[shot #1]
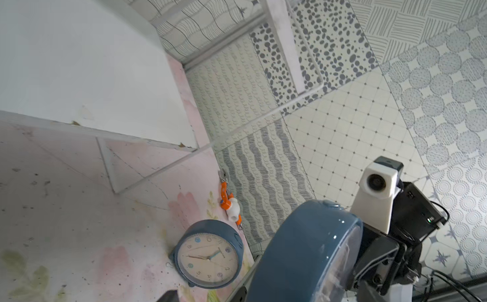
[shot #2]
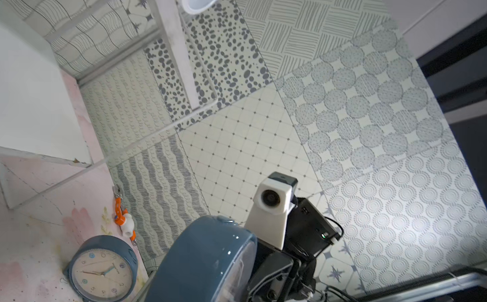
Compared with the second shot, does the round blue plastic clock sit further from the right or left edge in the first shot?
left

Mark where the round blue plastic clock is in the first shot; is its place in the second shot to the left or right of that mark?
left

